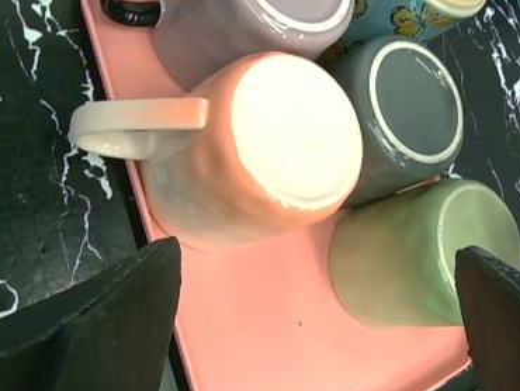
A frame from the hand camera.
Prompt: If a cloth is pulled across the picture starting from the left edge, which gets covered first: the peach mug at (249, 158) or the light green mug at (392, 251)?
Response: The peach mug.

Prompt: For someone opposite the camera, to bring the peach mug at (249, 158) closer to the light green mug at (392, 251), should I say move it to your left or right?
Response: Left.

